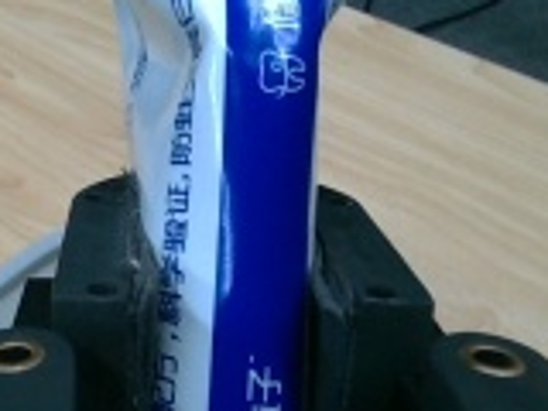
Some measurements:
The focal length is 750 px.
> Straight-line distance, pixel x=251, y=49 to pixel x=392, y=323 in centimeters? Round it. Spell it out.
three centimetres
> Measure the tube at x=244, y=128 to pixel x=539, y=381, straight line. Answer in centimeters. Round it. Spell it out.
four centimetres
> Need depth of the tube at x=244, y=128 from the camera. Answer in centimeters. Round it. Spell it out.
eight centimetres
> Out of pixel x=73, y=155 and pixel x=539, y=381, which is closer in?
pixel x=539, y=381
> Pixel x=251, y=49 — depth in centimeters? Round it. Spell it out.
eight centimetres
